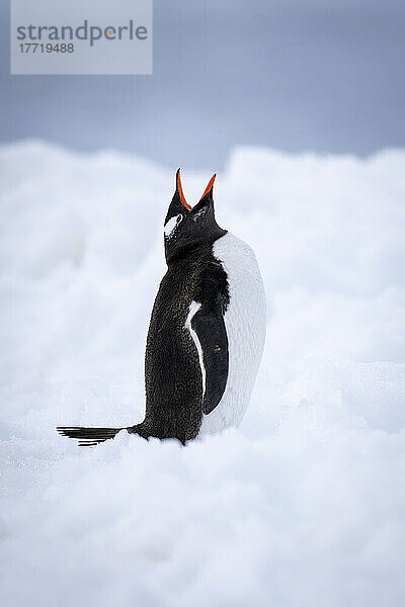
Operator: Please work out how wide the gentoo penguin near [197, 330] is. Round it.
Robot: around 0.3 meters
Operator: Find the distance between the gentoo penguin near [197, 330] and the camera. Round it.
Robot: around 2.5 meters
